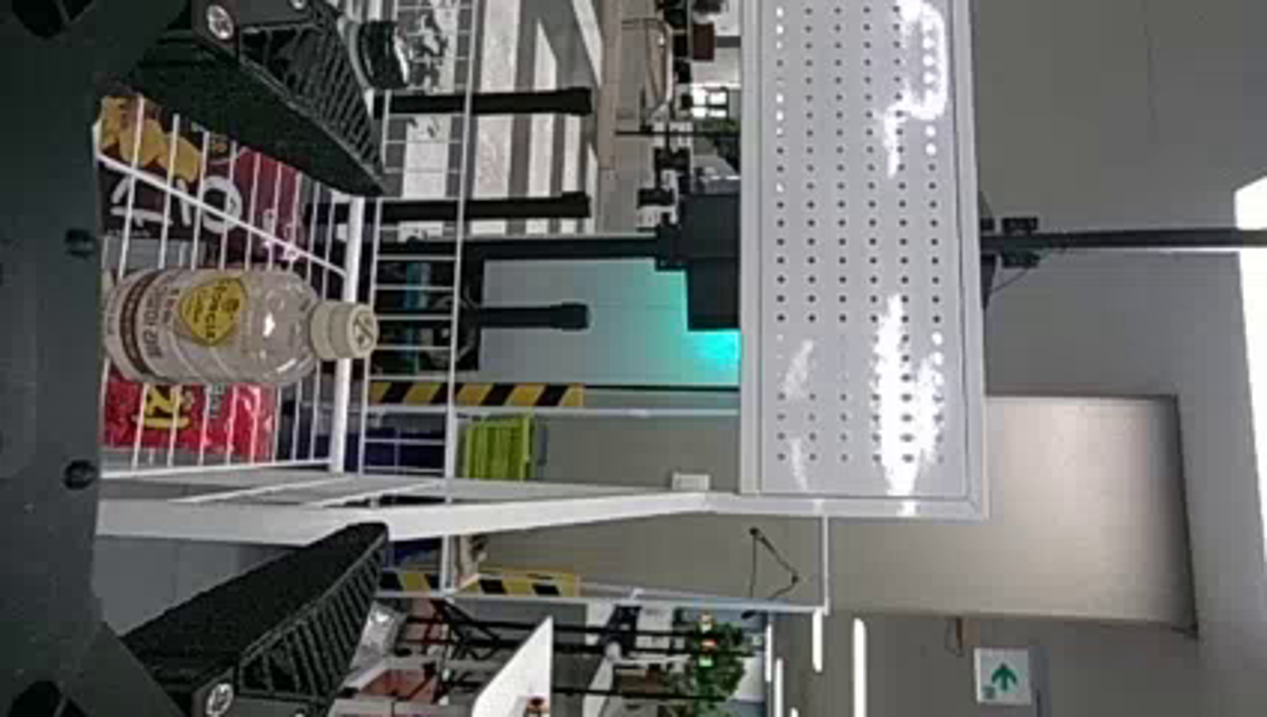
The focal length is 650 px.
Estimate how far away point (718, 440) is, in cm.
215.7
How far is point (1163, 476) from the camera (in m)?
2.006
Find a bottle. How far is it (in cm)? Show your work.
Position in the image: (213, 327)
Opposite edges: (242, 270), (242, 380)
Size in pixels = 380 - 270 = 110 px
Actual size ≈ 5.8 cm
Depth = focal length · actual size / size in pixels = 650 · 5.8 / 110 = 34.3 cm
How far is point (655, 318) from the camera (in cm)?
226.9
